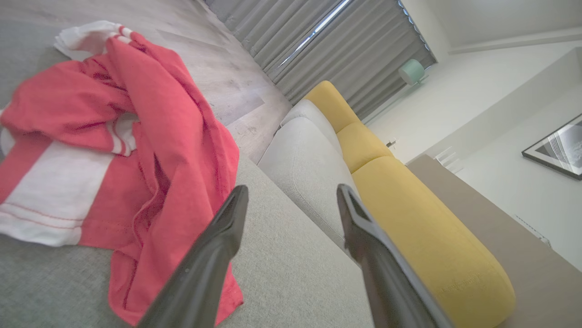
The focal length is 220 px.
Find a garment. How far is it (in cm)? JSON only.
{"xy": [137, 137], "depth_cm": 17.4}
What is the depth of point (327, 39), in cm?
318.7
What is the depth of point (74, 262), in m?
0.134
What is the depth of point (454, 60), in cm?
278.9
